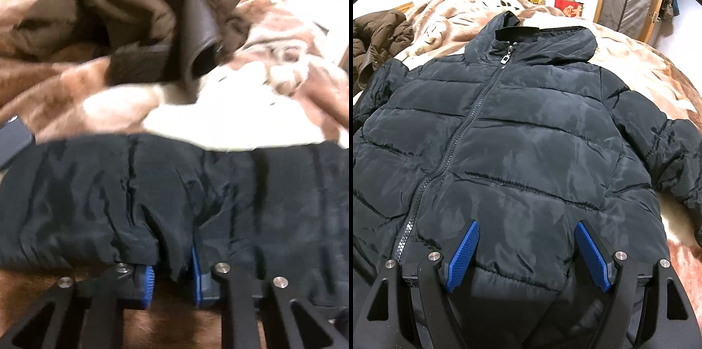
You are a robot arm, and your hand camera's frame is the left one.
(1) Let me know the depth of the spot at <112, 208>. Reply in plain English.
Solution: That's 4 inches.
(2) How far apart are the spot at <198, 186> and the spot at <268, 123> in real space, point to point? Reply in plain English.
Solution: It comes to 7 inches.
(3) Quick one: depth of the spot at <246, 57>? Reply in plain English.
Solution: 14 inches, roughly.
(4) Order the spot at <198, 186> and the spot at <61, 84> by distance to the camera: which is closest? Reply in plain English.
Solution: The spot at <198, 186> sits closer.
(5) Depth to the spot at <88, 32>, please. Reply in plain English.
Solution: Roughly 10 inches.
